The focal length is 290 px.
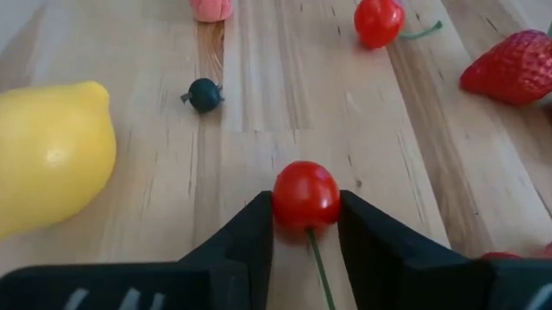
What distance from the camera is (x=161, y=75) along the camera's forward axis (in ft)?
0.479

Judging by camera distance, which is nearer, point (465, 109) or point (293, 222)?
point (293, 222)

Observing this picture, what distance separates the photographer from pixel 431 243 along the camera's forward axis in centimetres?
6.6

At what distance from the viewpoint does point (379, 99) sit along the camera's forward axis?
0.457 feet

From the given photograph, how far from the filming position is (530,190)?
118mm

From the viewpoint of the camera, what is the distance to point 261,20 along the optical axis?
0.166 metres

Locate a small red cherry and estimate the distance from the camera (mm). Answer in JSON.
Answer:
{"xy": [306, 193], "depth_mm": 98}

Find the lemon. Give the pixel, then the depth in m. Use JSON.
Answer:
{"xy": [45, 158], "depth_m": 0.089}

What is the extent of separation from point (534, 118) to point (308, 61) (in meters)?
0.112

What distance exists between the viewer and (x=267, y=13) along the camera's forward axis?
6.62 inches

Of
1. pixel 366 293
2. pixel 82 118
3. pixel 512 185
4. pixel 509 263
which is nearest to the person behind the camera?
pixel 509 263

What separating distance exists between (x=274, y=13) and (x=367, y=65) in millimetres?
63

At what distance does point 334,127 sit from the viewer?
132 mm

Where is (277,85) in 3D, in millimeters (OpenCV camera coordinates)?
(1, -35, 143)

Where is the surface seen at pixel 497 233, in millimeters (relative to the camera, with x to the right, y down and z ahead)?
(86, 31, 110)

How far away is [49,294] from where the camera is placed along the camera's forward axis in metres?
0.037

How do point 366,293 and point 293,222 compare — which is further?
point 293,222

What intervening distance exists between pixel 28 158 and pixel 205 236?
60 mm

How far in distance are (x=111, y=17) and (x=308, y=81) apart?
0.120m

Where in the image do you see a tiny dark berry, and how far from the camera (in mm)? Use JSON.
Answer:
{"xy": [202, 93], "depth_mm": 128}
